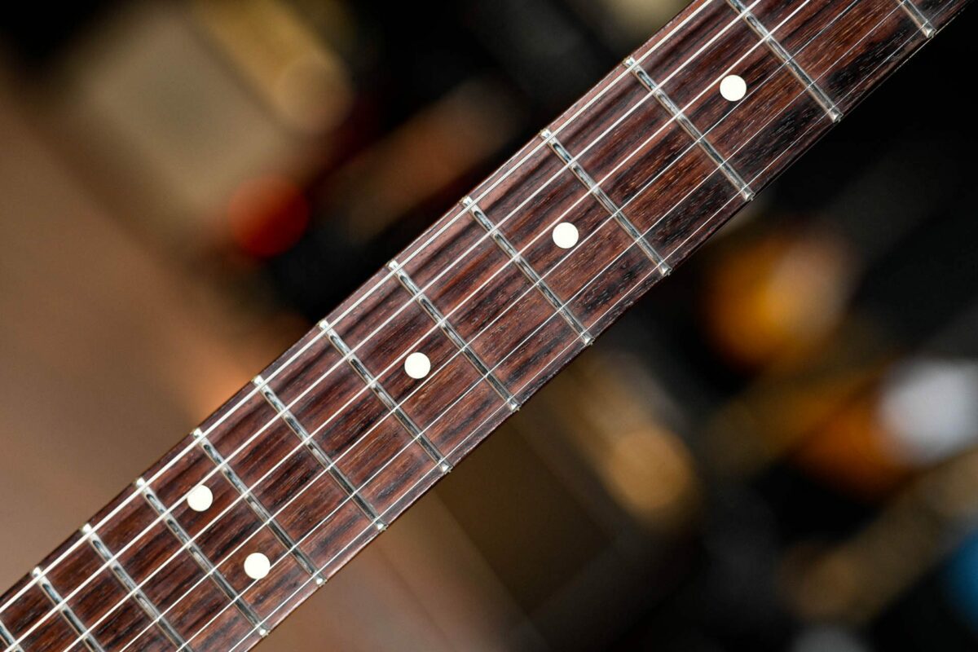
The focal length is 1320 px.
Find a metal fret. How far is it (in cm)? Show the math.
Pixel: (200, 557)
Edge pixels: (136, 480), (267, 635)
Span in the image = sqrt((267 - 136)^2 + (635 - 480)^2) = 203 px
Real span: about 5.1 cm
Distance = focal length * real span / span in the image = 1320 * 5.1 / 203 = 33.2 cm
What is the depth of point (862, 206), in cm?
42.0
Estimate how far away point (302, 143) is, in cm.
44.2
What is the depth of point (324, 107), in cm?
44.2
